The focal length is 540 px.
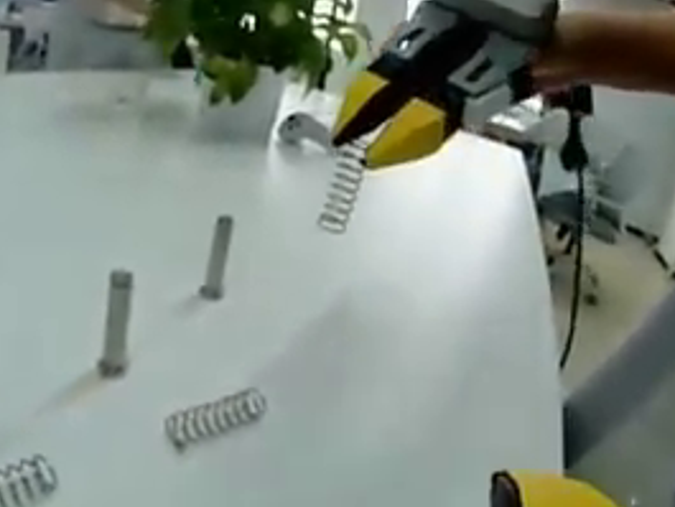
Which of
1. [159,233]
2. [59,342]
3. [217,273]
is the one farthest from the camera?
[159,233]

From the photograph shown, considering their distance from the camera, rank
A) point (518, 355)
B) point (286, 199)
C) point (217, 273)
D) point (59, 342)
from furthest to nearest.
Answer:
point (286, 199) → point (518, 355) → point (217, 273) → point (59, 342)

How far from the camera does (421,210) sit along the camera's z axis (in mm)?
716

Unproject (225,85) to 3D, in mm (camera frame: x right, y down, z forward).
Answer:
(-167, -261, 793)

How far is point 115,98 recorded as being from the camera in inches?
39.32

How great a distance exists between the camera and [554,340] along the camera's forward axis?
0.442 metres

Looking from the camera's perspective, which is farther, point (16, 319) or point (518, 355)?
point (518, 355)

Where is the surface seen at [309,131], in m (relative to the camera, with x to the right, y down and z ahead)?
(-0.046, -0.215, 0.939)

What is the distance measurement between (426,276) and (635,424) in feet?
0.805

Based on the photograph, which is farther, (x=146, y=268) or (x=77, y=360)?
(x=146, y=268)

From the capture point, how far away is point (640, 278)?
378.0cm

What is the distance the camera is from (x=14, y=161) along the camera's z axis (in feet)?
1.690

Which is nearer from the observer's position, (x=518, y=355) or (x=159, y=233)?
(x=518, y=355)

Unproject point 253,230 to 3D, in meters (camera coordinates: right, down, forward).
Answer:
(-0.079, -0.022, 0.502)

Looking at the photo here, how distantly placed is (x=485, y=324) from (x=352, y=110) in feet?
0.786

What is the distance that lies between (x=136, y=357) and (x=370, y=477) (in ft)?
0.468

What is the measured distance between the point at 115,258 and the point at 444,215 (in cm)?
47.0

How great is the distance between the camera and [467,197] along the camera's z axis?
856 millimetres

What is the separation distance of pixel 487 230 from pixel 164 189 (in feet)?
1.372

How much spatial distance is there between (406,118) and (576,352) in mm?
2493

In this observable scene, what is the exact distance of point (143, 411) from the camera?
242mm

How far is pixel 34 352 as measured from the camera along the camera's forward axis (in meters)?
0.252

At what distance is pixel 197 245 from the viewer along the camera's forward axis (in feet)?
1.433
